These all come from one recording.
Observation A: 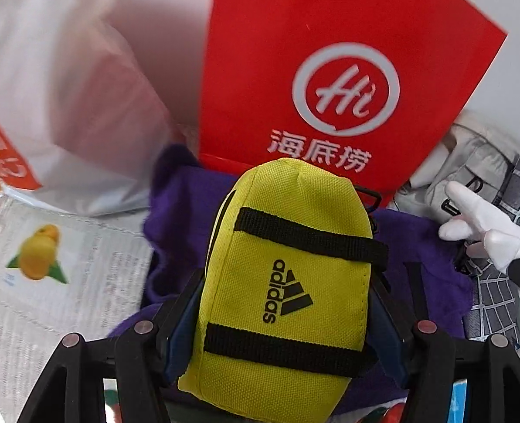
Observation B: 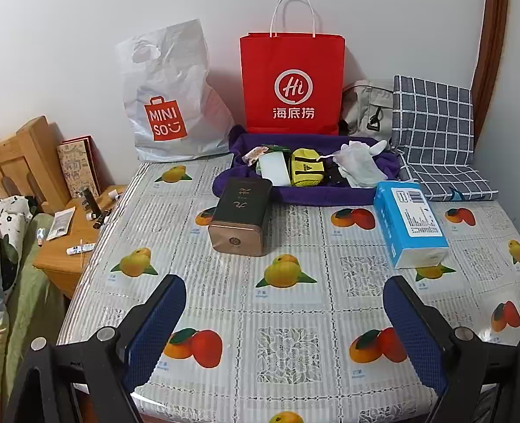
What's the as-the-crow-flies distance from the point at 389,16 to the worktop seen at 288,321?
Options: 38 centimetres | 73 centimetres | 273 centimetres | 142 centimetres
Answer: 73 centimetres
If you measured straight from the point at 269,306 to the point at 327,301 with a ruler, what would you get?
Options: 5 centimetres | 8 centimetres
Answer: 8 centimetres
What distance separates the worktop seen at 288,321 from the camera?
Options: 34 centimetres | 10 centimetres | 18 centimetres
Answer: 34 centimetres
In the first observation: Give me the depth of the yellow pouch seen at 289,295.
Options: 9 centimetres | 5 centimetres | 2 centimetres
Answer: 9 centimetres
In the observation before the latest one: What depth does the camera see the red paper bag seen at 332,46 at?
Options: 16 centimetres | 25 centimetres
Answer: 16 centimetres
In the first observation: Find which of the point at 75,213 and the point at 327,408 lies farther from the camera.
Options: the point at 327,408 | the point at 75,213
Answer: the point at 75,213
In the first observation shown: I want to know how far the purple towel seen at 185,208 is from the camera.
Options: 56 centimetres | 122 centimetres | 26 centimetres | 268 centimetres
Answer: 26 centimetres
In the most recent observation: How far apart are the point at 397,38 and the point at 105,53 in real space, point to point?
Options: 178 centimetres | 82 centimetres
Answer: 82 centimetres
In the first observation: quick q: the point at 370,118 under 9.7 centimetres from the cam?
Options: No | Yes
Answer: No
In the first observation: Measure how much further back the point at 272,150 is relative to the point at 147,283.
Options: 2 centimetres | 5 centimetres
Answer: 5 centimetres
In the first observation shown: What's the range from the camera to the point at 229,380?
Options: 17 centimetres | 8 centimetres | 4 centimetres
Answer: 8 centimetres
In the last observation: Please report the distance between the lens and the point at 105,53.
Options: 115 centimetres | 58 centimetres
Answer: 58 centimetres
